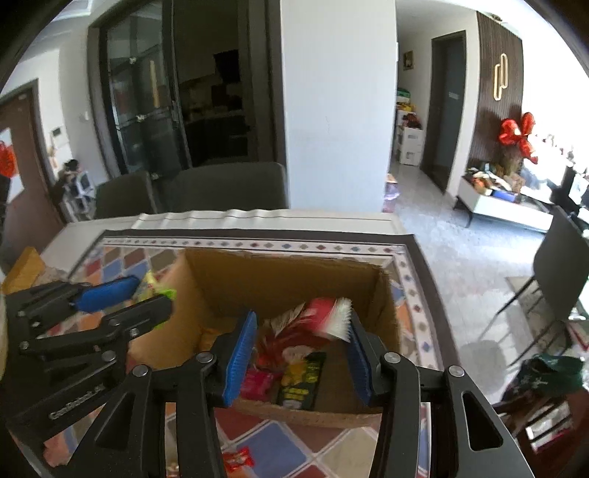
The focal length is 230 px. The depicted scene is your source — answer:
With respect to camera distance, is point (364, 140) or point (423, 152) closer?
point (364, 140)

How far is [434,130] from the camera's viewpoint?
241.5cm

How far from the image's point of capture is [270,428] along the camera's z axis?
0.22 meters

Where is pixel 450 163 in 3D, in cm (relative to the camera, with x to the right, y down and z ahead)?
(185.8, -109.5, 216.0)

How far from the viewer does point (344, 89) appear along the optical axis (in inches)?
36.64

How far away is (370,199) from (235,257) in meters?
1.28

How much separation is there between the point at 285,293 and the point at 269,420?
166 millimetres

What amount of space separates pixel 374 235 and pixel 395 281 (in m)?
0.14

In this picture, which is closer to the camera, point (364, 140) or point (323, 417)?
point (323, 417)

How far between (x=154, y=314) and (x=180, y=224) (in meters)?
0.53

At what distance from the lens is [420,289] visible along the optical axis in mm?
374

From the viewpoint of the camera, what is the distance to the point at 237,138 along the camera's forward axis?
2847 mm

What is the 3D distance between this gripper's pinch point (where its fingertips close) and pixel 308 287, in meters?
0.12

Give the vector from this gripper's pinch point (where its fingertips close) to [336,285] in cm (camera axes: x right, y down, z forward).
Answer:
(4.1, -0.2, 11.3)

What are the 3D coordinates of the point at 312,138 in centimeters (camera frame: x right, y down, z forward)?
(8.2, -63.3, 113.1)

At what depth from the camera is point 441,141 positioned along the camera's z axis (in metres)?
2.33

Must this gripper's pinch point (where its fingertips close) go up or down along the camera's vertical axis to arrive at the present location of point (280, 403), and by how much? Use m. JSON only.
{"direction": "down", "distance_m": 0.151}

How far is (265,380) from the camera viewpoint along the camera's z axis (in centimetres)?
24.1

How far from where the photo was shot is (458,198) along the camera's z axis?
1.88 metres

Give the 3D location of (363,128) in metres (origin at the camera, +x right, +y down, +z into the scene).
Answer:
(0.355, -0.677, 1.066)

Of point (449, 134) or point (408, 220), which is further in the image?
point (449, 134)

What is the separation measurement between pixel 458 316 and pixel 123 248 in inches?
65.50

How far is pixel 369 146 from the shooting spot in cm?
113.2

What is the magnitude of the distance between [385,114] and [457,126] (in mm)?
1848

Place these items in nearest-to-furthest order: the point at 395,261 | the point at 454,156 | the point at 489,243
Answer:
the point at 395,261 → the point at 489,243 → the point at 454,156

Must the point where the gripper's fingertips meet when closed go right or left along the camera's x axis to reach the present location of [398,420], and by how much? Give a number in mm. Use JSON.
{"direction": "right", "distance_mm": 26}

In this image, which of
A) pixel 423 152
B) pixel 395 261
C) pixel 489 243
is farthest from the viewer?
pixel 423 152
